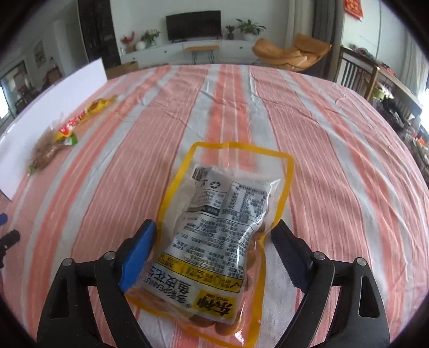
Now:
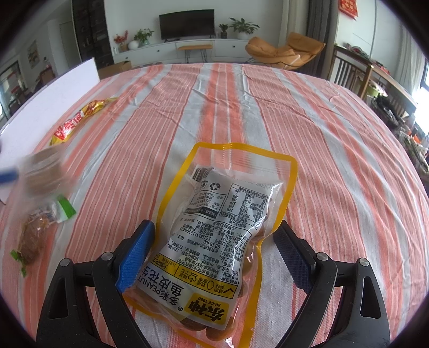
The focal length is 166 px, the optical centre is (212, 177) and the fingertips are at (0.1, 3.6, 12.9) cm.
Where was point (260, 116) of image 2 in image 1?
[267, 118]
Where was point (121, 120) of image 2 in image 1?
[129, 120]
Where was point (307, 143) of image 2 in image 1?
[313, 144]
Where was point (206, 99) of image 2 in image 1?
[214, 100]
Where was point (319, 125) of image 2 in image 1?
[325, 127]
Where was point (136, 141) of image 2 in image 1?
[144, 141]
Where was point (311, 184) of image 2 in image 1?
[316, 185]
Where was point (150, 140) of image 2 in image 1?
[158, 139]
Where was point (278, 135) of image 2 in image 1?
[284, 137]
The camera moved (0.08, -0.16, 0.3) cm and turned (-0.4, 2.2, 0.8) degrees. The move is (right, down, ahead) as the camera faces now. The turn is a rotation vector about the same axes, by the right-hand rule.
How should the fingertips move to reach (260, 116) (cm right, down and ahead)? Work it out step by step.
Same point in image 1: (267, 118)
Lens distortion: small
Without the rotation = (267, 118) rotated by (0.4, -2.2, -0.8) degrees = (259, 117)
Disparity in x = 259 - 260 = -1 px, too small to triangulate
Estimated depth ≈ 21.1 cm
Right of the camera ≈ 6.5 cm
Down from the camera ≈ -8.4 cm
Offset = (right, down, depth) - fingertips = (6.5, -8.4, 21.1) - (0.1, 3.6, 12.9) = (6.4, -12.0, 8.2) cm
Between the fingers? no
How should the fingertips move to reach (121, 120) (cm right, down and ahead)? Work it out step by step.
Same point in image 1: (129, 120)
Lens distortion: too large to triangulate
Estimated depth ≈ 22.0 cm
Right of the camera ≈ -14.3 cm
Down from the camera ≈ -8.9 cm
Offset = (right, down, depth) - fingertips = (-14.3, -8.9, 22.0) - (0.1, 3.6, 12.9) = (-14.4, -12.5, 9.1) cm
Between the fingers? no
